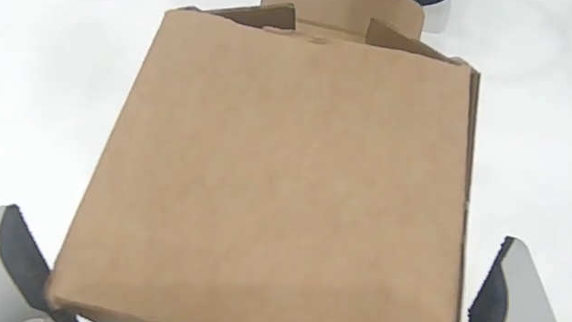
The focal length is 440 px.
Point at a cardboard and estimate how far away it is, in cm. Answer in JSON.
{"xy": [270, 218], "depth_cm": 8.6}
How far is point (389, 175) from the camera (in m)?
0.09
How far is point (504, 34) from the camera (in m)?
0.22
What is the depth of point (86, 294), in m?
0.08
